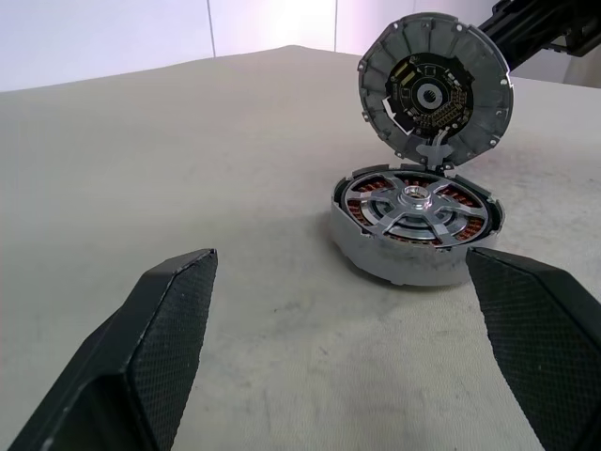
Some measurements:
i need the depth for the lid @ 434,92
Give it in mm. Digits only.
214

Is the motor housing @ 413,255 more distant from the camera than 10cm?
Yes

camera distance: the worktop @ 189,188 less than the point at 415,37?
No

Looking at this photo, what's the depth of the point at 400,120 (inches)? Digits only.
9.3

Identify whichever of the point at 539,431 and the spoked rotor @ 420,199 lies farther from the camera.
spoked rotor @ 420,199

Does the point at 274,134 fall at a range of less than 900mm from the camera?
Yes

